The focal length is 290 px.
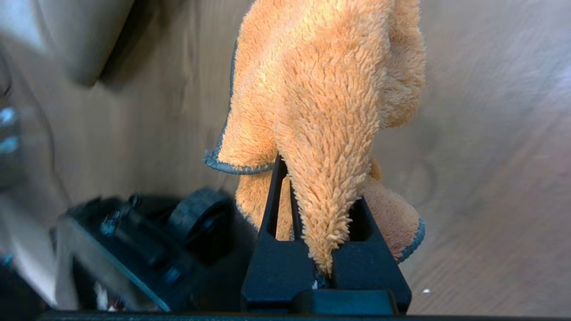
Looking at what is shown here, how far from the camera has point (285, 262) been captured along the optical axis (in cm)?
7.7

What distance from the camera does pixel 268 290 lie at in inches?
2.78

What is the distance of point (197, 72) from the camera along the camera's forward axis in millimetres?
502

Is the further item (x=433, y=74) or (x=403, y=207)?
(x=433, y=74)

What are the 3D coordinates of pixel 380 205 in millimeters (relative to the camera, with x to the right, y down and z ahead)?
(38, 18, 117)

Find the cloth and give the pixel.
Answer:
(325, 88)

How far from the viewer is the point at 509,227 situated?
1.028 ft

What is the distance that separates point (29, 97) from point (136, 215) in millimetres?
856

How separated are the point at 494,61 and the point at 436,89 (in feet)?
0.185

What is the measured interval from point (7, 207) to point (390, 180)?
1850 millimetres

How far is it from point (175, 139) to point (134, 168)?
209mm

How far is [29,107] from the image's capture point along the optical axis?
3.222ft

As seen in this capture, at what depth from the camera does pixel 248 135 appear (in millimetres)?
116

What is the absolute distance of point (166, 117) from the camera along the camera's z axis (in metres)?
0.588

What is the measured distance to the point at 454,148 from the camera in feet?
1.054

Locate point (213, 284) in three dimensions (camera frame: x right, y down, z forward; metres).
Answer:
(-0.114, 0.185, 0.430)

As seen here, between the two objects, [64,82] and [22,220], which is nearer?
[64,82]

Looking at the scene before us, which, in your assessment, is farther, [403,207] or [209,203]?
[209,203]
